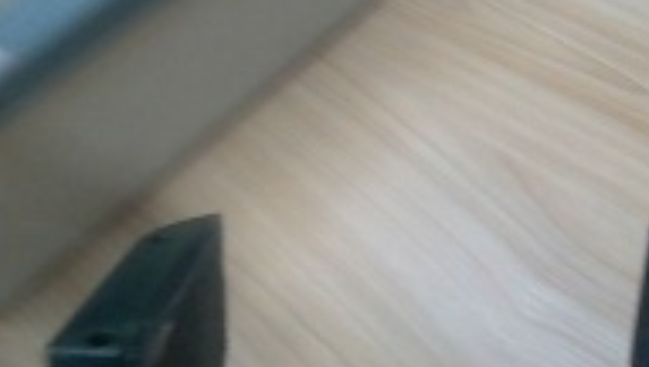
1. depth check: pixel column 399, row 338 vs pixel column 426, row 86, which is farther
pixel column 426, row 86
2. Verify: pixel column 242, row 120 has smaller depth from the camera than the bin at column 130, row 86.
no
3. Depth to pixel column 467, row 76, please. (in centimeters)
30.9 centimetres
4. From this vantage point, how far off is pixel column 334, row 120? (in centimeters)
31.1 centimetres
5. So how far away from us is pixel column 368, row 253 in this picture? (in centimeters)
26.7 centimetres
